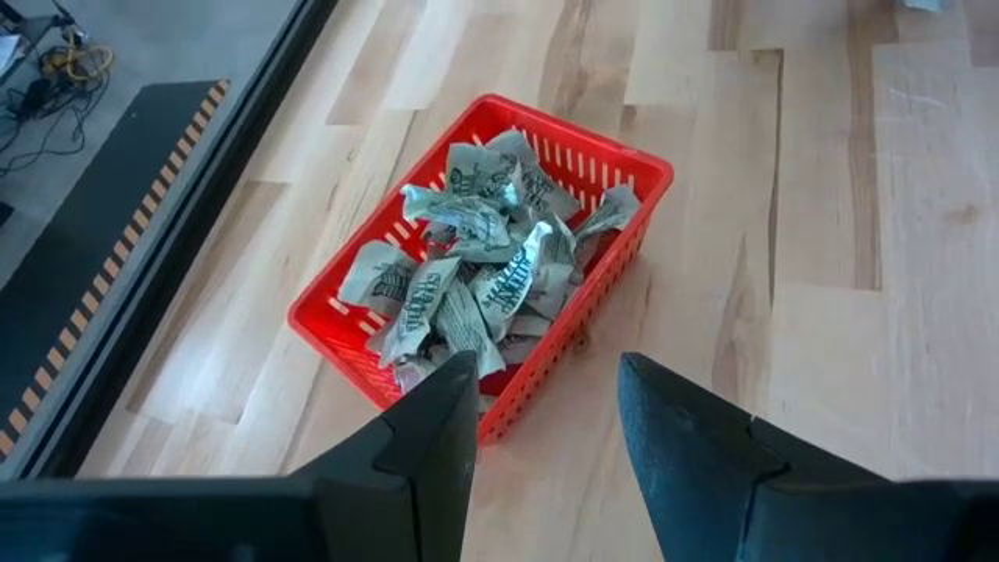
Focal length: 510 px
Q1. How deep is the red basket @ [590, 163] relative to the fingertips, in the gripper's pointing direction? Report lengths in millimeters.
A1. It's 148 millimeters.

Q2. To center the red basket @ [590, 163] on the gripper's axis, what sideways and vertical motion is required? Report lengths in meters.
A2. It's 0.030 meters to the right and 0.028 meters up.

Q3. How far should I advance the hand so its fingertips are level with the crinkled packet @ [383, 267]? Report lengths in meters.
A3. Looks like 0.130 meters.

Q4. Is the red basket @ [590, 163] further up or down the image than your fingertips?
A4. In the image, the red basket @ [590, 163] appears further up.

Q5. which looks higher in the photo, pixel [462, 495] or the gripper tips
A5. In the photo, the gripper tips appear higher than pixel [462, 495].

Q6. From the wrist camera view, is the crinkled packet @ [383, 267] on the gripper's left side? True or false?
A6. true

